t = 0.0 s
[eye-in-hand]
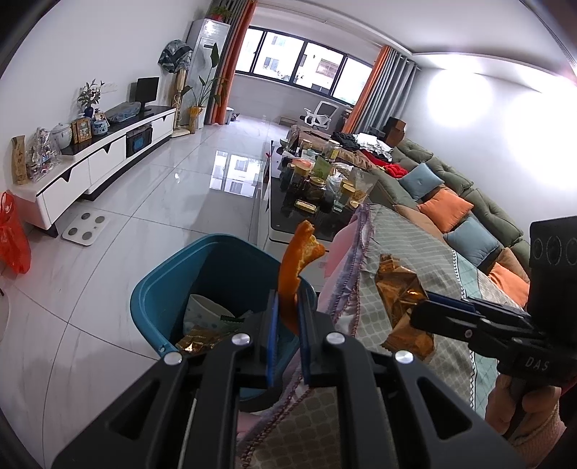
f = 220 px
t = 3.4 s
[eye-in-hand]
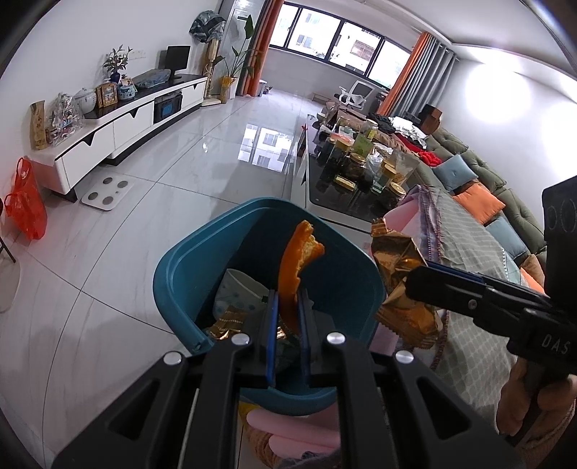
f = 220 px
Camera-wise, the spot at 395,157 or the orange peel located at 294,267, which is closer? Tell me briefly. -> The orange peel located at 294,267 is nearer the lens.
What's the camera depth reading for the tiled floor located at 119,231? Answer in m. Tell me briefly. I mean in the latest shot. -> It's 0.84 m away.
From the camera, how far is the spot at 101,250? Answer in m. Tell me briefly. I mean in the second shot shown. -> Roughly 0.74 m from the viewpoint.
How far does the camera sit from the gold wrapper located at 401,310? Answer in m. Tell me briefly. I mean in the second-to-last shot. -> 0.14 m, roughly.
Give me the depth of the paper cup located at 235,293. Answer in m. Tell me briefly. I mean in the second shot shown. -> I'd estimate 0.29 m.
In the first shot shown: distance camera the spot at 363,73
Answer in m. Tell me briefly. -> About 3.33 m from the camera.
